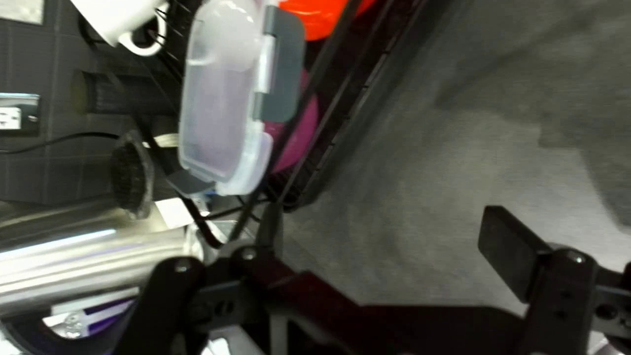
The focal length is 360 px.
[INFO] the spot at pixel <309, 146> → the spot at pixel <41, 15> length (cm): 41.8
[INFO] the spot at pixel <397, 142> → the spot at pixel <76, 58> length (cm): 46.8
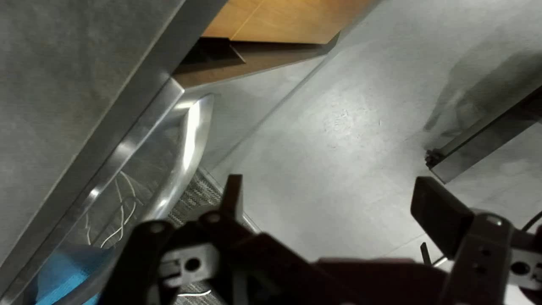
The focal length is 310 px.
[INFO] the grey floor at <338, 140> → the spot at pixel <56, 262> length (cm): 83.1
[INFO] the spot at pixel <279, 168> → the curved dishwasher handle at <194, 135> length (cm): 87.8
